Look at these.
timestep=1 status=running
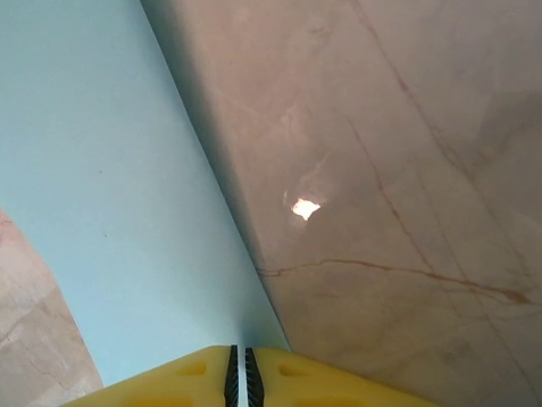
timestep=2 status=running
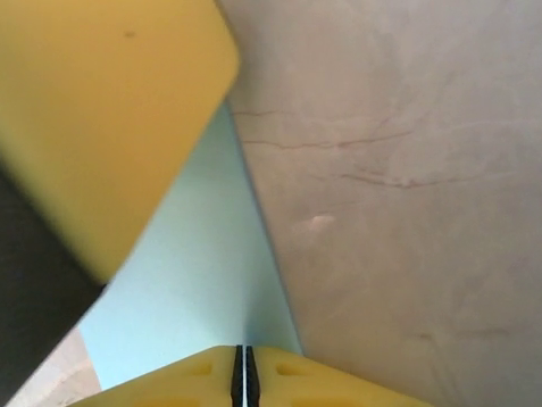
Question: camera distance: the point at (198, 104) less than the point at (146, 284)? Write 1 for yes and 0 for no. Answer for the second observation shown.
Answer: 1

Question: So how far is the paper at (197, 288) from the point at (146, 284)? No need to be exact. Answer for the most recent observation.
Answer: That's roughly 21 millimetres.

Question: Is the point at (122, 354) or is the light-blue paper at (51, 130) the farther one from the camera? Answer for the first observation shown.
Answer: The point at (122, 354) is more distant.

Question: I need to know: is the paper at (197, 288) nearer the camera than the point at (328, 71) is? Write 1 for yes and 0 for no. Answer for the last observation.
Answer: 0

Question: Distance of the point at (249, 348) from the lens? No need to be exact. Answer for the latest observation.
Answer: Close to 88 millimetres.

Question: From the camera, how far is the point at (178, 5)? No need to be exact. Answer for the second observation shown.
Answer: 60 millimetres, roughly.

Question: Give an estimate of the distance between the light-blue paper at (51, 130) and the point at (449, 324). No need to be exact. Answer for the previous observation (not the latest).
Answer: Roughly 95 millimetres.

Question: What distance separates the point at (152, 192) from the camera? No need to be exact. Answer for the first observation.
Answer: Roughly 90 millimetres.

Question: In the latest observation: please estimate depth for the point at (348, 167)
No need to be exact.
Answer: It's about 67 millimetres away.

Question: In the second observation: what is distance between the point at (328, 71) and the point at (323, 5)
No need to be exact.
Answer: Just about 9 millimetres.

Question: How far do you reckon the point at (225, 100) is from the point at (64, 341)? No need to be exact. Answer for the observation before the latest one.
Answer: 138 millimetres

